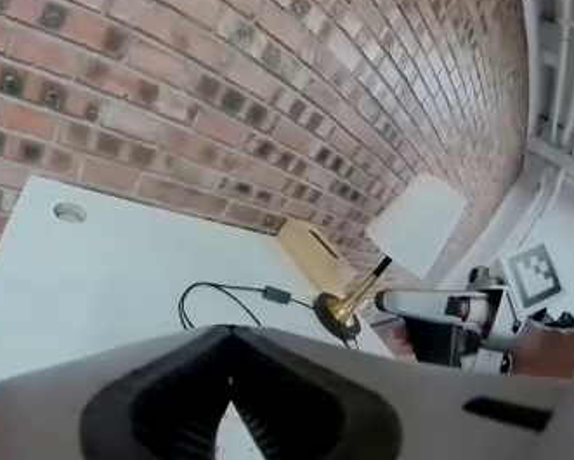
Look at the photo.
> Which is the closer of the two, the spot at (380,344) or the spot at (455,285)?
The spot at (380,344).
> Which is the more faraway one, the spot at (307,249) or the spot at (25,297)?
The spot at (307,249).
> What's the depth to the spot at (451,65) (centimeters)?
About 82.5cm.
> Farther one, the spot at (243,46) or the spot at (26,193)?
The spot at (243,46).
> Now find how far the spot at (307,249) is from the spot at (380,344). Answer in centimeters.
About 31.6cm.
